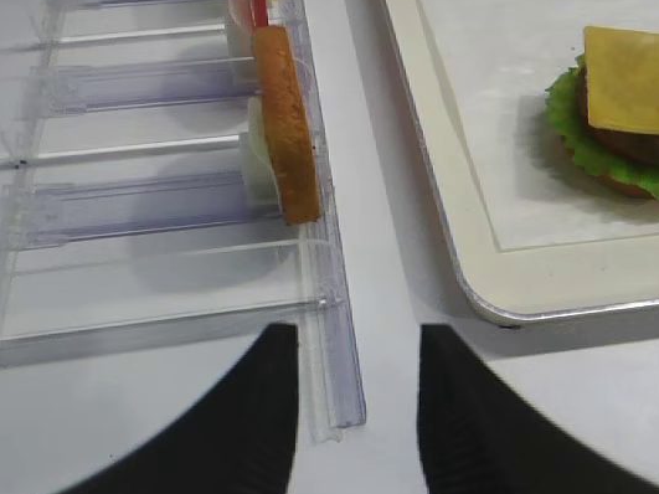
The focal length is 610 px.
Q: At which pixel can you see any tray, and how far away, in cm? Write 'NOT_FOUND' for anything that's not in the picture.
A: x=479, y=273, 32.1 cm
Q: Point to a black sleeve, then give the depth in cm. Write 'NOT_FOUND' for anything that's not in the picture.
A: NOT_FOUND
